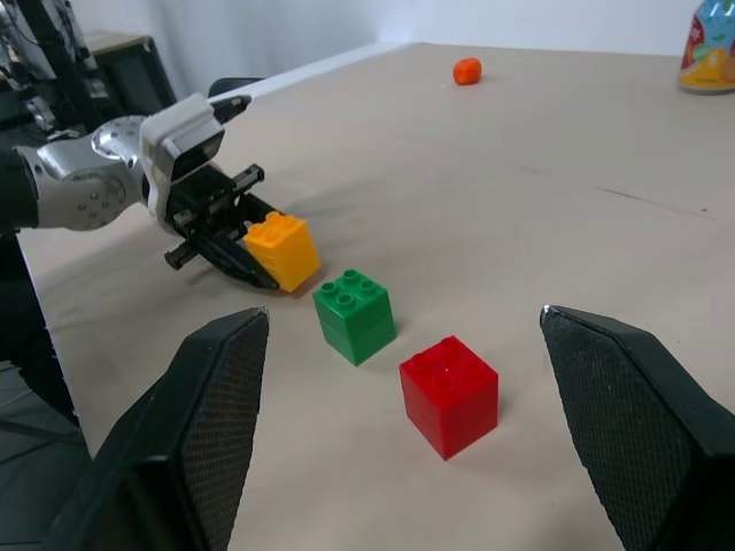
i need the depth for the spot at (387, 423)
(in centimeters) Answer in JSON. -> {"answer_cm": 20.8}
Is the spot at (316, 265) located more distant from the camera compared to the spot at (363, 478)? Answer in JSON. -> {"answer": true}
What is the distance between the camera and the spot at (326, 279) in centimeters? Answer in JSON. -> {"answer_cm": 31.1}
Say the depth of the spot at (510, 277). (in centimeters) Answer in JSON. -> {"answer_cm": 27.9}
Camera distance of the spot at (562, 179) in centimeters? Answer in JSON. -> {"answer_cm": 37.1}
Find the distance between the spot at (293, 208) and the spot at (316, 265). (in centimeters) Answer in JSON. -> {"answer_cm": 11.7}
